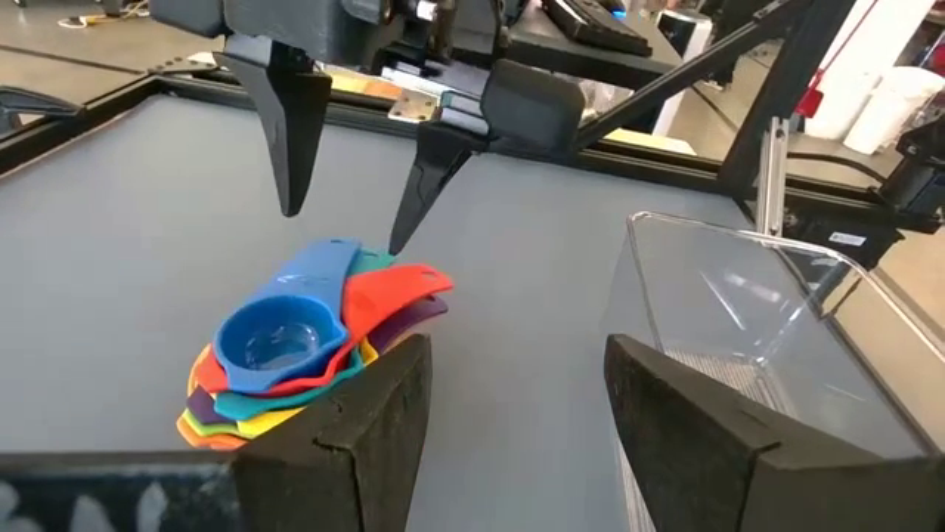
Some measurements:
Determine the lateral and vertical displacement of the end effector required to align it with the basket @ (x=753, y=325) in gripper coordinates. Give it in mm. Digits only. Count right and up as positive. (+192, -101)
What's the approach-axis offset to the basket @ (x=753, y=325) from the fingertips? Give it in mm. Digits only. 217
